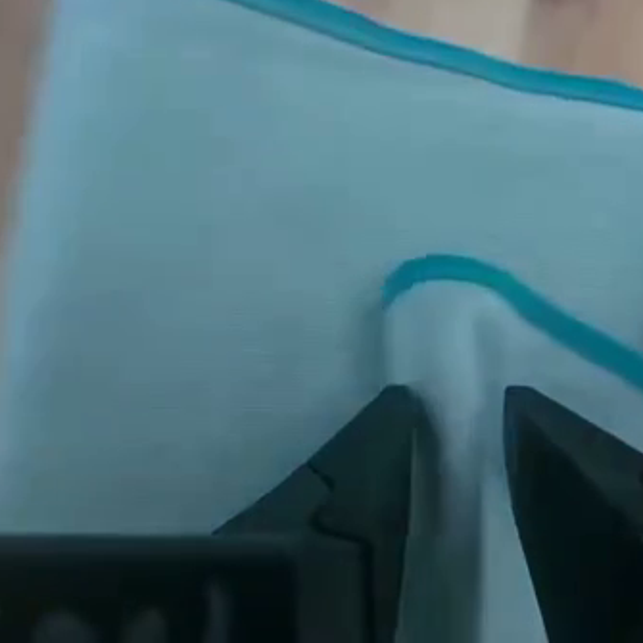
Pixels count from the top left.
Suppose the robot wants the teal hem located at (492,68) to leave its view as fast as possible. Should it rotate the camera left or right? left
Where would the teal hem land, top or bottom, once the image is given a quarter-turn clockwise? bottom
